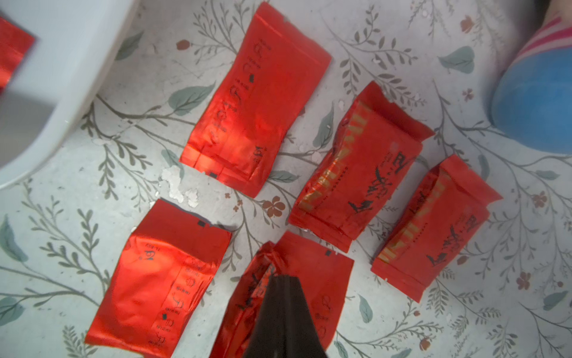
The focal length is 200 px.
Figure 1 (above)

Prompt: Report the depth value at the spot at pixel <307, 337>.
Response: By my estimate, the spot at pixel <307, 337> is 0.061 m from the camera.

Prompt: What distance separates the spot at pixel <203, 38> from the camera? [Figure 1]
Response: Along the camera's viewing axis, the spot at pixel <203, 38> is 0.128 m out.

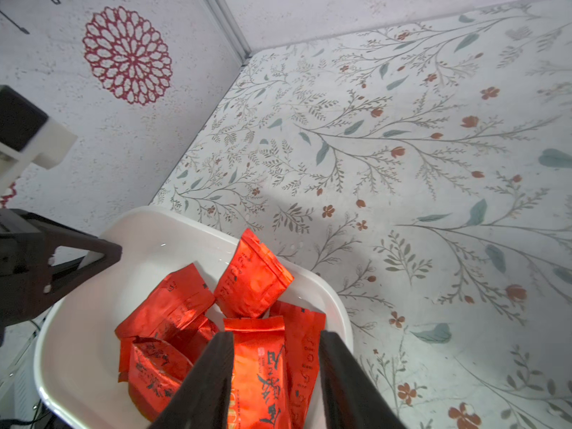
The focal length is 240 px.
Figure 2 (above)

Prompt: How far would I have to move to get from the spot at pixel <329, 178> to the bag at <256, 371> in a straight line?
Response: The direct distance between the spot at pixel <329, 178> and the bag at <256, 371> works out to 0.223 m.

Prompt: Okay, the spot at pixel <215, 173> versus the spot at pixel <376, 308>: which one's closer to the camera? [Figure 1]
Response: In the comparison between the spot at pixel <215, 173> and the spot at pixel <376, 308>, the closer to the camera is the spot at pixel <215, 173>.

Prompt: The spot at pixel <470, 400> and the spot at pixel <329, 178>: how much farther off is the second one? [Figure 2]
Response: Behind the spot at pixel <470, 400>, at a greater camera distance, sits the spot at pixel <329, 178>, by 0.144 m.

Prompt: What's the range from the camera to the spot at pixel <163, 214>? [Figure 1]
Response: Seen from the camera, the spot at pixel <163, 214> lies at a depth of 0.130 m.

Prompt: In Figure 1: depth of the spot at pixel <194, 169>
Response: The spot at pixel <194, 169> lies at roughly 0.136 m from the camera.

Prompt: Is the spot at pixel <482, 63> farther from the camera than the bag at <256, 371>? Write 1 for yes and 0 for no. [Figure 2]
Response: 1

